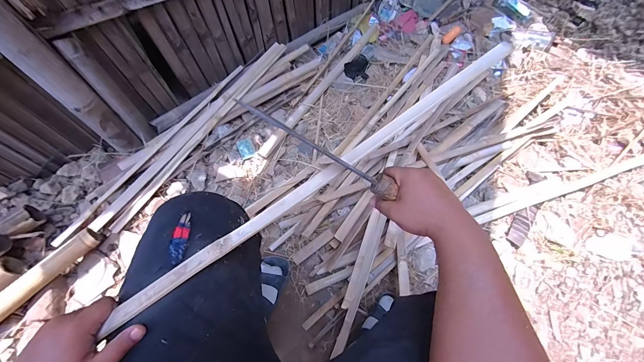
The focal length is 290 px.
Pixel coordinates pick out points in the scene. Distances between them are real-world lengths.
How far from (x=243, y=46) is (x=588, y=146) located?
1186mm

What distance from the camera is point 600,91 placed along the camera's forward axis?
1.030 meters

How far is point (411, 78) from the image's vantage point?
1.054 meters

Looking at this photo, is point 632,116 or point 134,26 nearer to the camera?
point 134,26

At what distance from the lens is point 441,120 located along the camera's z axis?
966 mm

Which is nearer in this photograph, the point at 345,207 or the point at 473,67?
the point at 345,207

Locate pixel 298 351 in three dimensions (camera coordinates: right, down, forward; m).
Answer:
(-0.058, 0.420, 0.711)

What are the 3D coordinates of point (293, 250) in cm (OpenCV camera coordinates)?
(-7.9, 19.4, 81.0)

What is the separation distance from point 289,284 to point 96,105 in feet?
2.246

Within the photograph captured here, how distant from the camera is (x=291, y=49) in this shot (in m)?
1.063

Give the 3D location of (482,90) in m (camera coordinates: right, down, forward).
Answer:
(0.594, -0.336, 1.067)

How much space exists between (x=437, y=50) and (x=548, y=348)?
1.006m

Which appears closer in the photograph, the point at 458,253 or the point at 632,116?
the point at 458,253

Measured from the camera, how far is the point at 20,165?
883mm

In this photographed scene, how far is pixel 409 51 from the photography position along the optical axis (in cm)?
114.5

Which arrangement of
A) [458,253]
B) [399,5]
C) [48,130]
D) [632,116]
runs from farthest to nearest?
[399,5] → [632,116] → [48,130] → [458,253]

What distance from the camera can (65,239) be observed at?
2.413ft

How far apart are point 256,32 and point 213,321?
0.929 metres

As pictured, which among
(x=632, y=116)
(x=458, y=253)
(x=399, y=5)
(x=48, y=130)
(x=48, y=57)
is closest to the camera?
(x=458, y=253)

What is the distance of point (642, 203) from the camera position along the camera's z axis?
82.7cm

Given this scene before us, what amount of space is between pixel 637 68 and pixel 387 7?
99.1 cm

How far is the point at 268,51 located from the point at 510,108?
34.46 inches

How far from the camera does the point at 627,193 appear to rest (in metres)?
0.836
